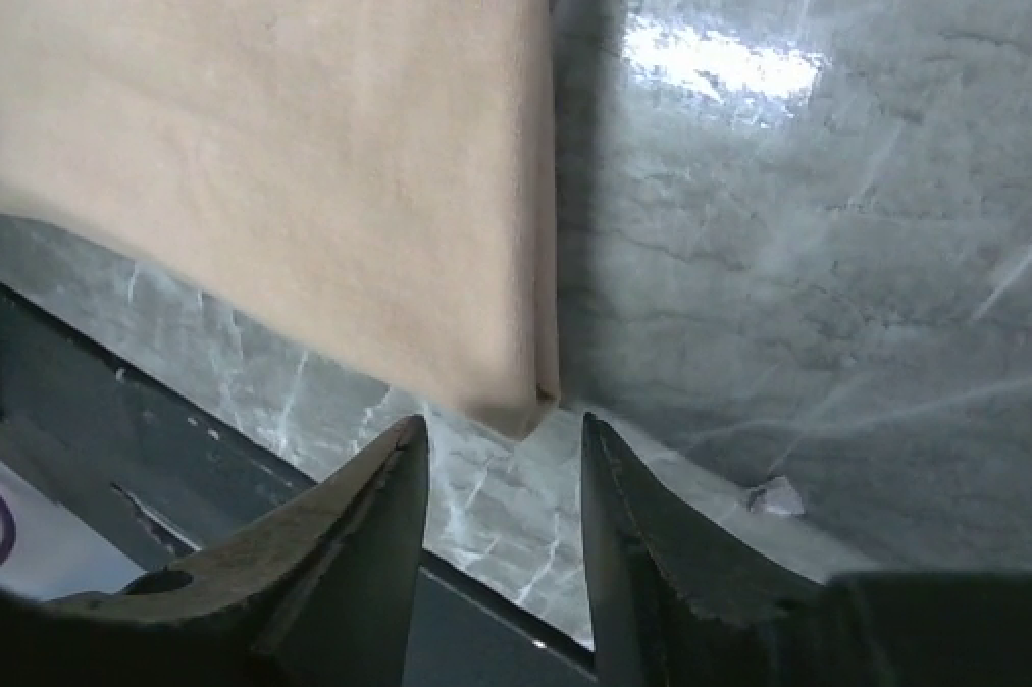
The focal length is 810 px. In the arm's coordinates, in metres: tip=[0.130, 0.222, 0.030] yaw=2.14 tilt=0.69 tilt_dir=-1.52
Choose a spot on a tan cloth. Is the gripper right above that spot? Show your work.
Tan cloth: pixel (258, 72)
Going straight down, the gripper lands at: (533, 411)
Error right in the picture ≈ -0.066 m
Error up in the picture ≈ 0.056 m
Picture right, in the arm's axes = (cos(yaw), sin(yaw)) = (cos(2.14), sin(2.14)) = (-0.539, 0.842)
Picture up, in the arm's axes = (-sin(yaw), cos(yaw)) = (-0.842, -0.539)
Move = error right · picture right + error up · picture up = -0.066 · (-0.539, 0.842) + 0.056 · (-0.842, -0.539) = (-0.012, -0.086) m
Target = tip + move = (0.130, 0.222) + (-0.012, -0.086) = (0.118, 0.136) m
Length of the move = √((-0.012)² + (-0.086)²) = 0.087 m
Lined up (within 0.02 m)? 0.087 ≥ 0.02, so no
